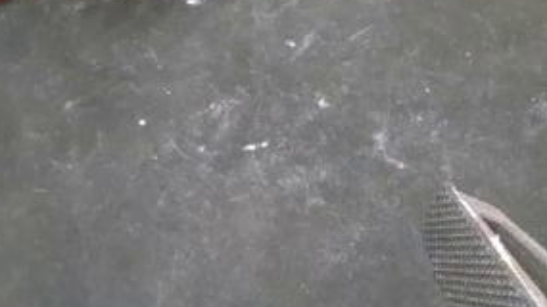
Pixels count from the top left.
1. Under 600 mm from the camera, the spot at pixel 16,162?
Yep
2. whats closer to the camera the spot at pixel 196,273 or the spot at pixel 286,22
The spot at pixel 196,273
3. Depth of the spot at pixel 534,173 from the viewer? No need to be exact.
263 mm
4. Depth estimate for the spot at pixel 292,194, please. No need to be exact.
277 mm
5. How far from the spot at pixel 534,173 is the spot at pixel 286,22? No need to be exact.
135 mm
